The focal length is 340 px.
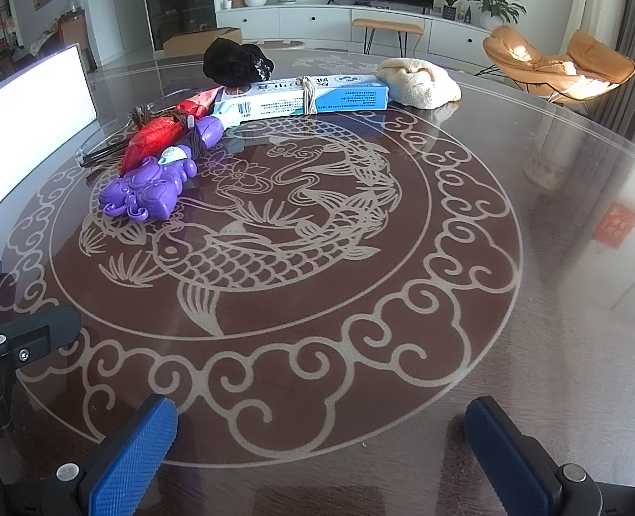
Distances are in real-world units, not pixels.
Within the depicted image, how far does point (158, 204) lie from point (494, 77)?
92.05 inches

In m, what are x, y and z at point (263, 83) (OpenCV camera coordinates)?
(-0.046, -0.151, 0.264)

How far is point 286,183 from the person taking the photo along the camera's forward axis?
0.195m

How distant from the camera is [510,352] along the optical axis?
0.121 meters

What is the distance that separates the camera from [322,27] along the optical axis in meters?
2.266

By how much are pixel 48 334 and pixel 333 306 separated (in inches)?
4.73

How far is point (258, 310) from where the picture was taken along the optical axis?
136 millimetres

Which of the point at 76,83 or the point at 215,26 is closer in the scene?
the point at 76,83

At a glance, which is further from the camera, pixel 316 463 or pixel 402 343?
pixel 402 343

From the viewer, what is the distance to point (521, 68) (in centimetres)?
127.1

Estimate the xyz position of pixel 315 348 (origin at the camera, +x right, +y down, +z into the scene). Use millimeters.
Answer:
(-1, 34, 124)

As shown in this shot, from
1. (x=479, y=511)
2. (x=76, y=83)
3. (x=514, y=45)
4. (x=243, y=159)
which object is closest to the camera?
(x=479, y=511)

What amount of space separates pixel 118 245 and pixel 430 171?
0.630 ft

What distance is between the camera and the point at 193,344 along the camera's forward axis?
12.5 centimetres

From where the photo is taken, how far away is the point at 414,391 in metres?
0.111

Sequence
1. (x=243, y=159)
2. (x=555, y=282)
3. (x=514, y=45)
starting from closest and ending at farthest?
(x=555, y=282) → (x=243, y=159) → (x=514, y=45)

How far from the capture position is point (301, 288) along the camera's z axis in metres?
0.143

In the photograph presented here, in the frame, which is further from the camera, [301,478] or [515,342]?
[515,342]

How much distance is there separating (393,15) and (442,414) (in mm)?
2744

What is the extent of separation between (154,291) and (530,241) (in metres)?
0.199

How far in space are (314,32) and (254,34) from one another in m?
0.534

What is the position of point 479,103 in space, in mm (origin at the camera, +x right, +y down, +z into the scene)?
(174, -174, 315)

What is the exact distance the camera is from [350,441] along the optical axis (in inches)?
3.93
